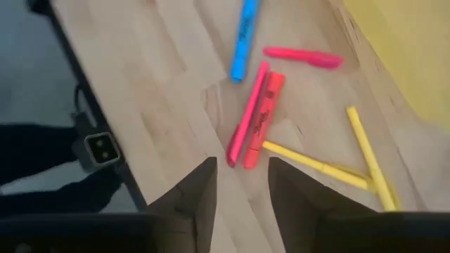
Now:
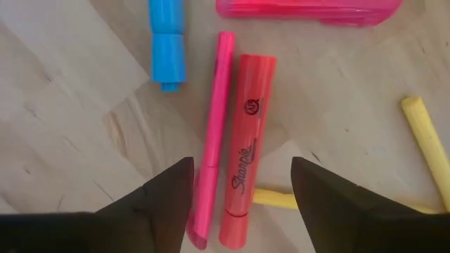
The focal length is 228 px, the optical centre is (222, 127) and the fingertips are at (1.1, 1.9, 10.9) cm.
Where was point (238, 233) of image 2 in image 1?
[252, 159]
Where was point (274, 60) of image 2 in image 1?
[284, 77]
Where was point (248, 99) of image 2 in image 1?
[268, 90]
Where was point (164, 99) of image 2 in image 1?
[231, 87]
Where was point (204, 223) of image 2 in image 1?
[236, 153]
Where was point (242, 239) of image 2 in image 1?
[254, 163]
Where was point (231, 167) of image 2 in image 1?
[255, 122]
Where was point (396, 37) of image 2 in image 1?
[344, 76]
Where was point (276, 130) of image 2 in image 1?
[281, 111]
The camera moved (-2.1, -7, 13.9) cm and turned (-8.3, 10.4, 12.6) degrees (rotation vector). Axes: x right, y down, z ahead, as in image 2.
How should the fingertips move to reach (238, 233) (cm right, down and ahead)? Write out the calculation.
Match in image 1: (252, 159)
Lens distortion: small
Corrected for the turn = (252, 159) rotated by (8.3, -10.4, -12.6) degrees = (213, 123)
Parallax in y = 123 - 233 = -110 px
Pixels from centre = 123 - 127 = -4 px
Depth = (focal length × move down - pixels from centre × move ahead) / parallax = (228 × (-7) - (-4) × 13.9) / (-110) = (-1596 - (-55.6)) / (-110) = -1540.4 / (-110) = 14.0 cm
Right of the camera = (x - centre x) × depth / focal length = (238 - 222) × 14.0 / 228 = 1.0 cm
Down from the camera = (y - centre y) × depth / focal length = (233 - 127) × 14.0 / 228 = 6.5 cm
Offset = (right, down, depth) - fingertips = (1.0, 6.5, 14.0) - (1.1, 1.9, 10.9) = (-0.1, 4.6, 3.1) cm
Between the fingers? no
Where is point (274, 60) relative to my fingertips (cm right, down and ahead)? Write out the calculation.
Match in image 1: (284, 77)
Lens distortion: small
Corrected for the turn = (284, 77) rotated by (8.3, -10.4, -12.6) degrees = (227, 35)
Parallax in x = 227 - 274 = -47 px
Pixels from centre = 227 - 222 = 5 px
Depth = (focal length × move right - pixels from centre × move ahead) / parallax = (228 × (-2.1) - 5 × 13.9) / (-47) = (-478.8 - 69.5) / (-47) = -548.3 / (-47) = 11.7 cm
Right of the camera = (x - centre x) × depth / focal length = (274 - 222) × 11.7 / 228 = 2.7 cm
Down from the camera = (y - centre y) × depth / focal length = (60 - 127) × 11.7 / 228 = -3.4 cm
Offset = (right, down, depth) - fingertips = (2.7, -3.4, 11.7) - (1.1, 1.9, 10.9) = (1.6, -5.3, 0.8) cm
Between the fingers? no
